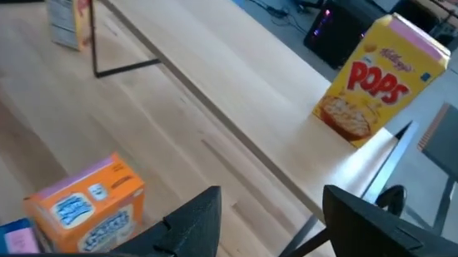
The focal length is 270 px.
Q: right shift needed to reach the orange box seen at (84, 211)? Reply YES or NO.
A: NO
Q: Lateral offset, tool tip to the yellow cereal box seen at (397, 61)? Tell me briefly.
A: That's 12.7 centimeters right.
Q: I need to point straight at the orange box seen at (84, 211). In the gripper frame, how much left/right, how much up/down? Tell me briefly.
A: It's 12.9 centimeters left and 5.2 centimeters down.
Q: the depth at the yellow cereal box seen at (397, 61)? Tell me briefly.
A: 25.0 centimeters or so.
